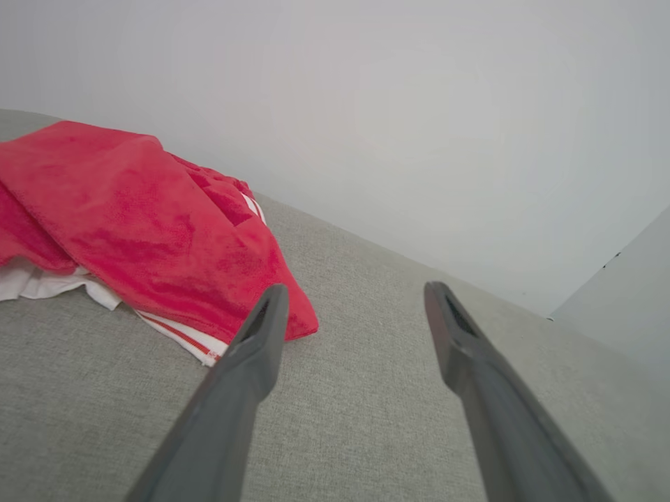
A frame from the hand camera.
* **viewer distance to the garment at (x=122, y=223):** 0.22 metres
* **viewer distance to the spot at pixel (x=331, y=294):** 0.33 metres
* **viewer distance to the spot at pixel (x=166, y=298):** 0.22 metres
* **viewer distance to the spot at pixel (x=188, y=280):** 0.22 metres
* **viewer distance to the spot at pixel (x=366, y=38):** 0.46 metres
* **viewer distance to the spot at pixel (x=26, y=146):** 0.24 metres
